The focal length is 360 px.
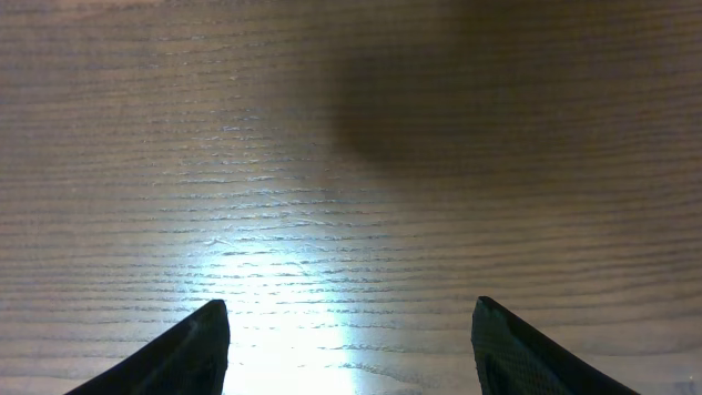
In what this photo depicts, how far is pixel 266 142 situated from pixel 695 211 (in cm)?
19.9

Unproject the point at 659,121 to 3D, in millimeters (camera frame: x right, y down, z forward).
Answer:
(138, -34, 160)

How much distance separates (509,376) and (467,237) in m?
0.093

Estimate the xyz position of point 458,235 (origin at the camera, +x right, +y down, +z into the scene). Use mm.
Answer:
(49, 18, 165)

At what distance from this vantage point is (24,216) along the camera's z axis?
6.31 inches

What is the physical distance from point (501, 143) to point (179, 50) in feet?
0.479

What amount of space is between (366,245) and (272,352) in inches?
2.70

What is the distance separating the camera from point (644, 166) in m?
0.162

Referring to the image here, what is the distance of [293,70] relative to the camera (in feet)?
0.505

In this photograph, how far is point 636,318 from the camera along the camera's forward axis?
17.2cm

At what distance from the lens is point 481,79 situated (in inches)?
6.14

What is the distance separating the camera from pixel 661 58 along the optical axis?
0.156 metres

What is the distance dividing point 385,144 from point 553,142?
0.075m

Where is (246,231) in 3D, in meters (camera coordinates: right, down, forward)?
(-0.047, 0.015, 0.163)

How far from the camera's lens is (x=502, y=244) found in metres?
0.166

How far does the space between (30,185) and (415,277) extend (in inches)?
7.04

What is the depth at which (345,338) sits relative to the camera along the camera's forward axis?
171 mm

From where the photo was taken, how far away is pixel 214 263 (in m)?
0.165
